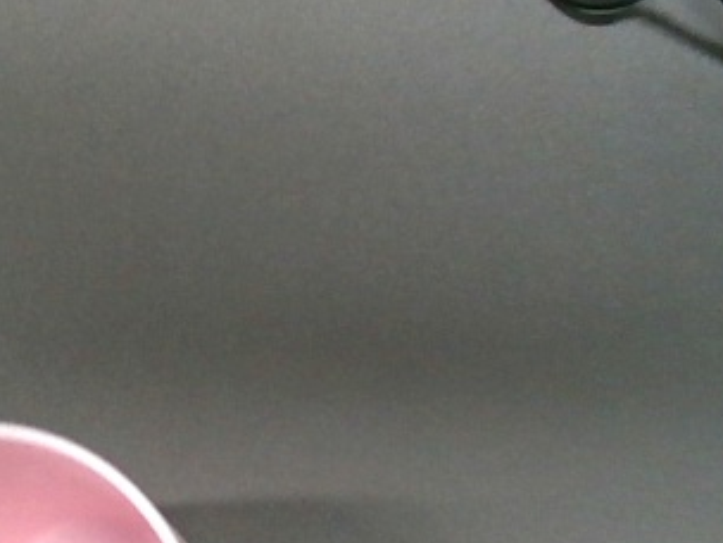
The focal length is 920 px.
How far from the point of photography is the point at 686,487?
0.775 feet

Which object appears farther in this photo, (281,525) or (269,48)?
(269,48)

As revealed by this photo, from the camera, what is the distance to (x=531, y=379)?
237 mm

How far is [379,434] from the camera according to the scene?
22.9 centimetres

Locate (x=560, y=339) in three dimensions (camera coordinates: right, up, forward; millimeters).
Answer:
(49, -17, 240)

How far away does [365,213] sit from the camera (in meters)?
0.241

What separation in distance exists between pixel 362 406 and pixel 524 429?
40 millimetres

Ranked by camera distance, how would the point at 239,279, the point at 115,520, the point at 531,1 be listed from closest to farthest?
the point at 115,520 < the point at 239,279 < the point at 531,1

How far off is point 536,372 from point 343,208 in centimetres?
6.4

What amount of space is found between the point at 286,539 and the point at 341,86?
0.118 metres

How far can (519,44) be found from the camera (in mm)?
258

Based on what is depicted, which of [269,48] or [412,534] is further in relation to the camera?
[269,48]

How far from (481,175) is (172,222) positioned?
0.267 ft

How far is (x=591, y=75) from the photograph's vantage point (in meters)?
0.258

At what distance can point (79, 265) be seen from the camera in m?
0.228

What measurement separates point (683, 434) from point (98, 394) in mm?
145

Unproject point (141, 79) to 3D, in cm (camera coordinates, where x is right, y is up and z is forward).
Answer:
(-5.9, 5.1, 24.2)

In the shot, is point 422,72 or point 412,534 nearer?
point 412,534

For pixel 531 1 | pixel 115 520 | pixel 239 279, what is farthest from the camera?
pixel 531 1

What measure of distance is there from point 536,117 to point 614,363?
67 mm

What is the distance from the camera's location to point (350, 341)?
0.233m

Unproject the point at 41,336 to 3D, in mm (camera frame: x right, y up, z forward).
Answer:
(-80, -16, 223)

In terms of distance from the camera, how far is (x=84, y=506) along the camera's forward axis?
202mm
